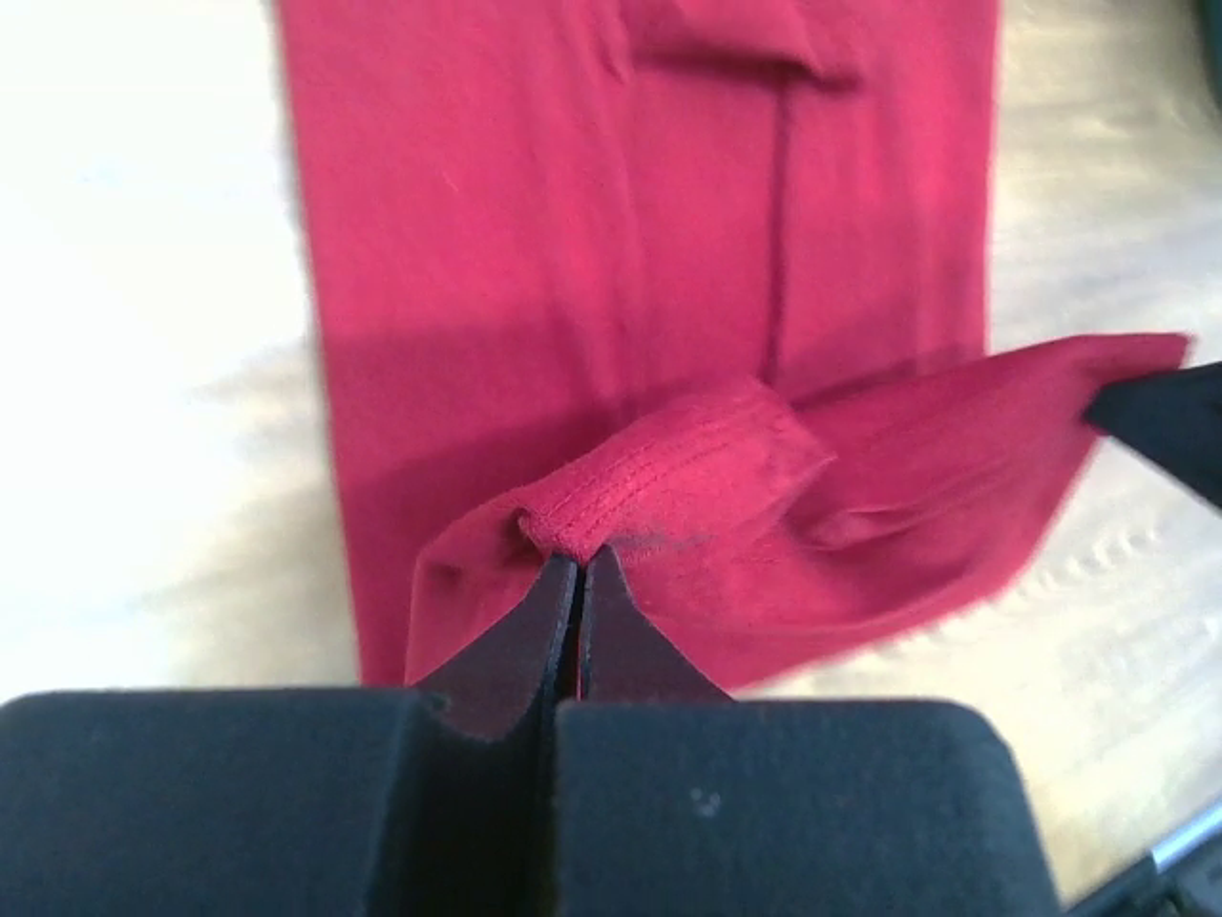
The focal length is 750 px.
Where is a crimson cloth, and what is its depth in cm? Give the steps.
Position in the image: (617, 230)
Endpoints: (323, 343), (1182, 343)
Size in pixels = 1182 - 323 = 859 px
Real size ~ 25.6 cm
Distance from the camera = focal length * real size / size in pixels = 750 * 25.6 / 859 = 22.4 cm
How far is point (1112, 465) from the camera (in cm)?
37.8
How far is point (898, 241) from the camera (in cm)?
29.6
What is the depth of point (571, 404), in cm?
24.3
